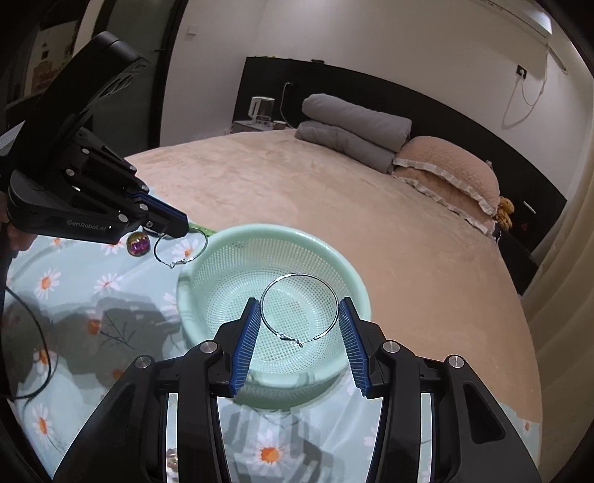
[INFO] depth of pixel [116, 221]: 10.0 centimetres
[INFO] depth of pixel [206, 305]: 26.1 centimetres
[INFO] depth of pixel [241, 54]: 156.8 centimetres
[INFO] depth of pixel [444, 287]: 43.7 centimetres
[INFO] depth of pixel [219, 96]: 173.5 centimetres
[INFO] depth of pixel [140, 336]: 21.0 centimetres
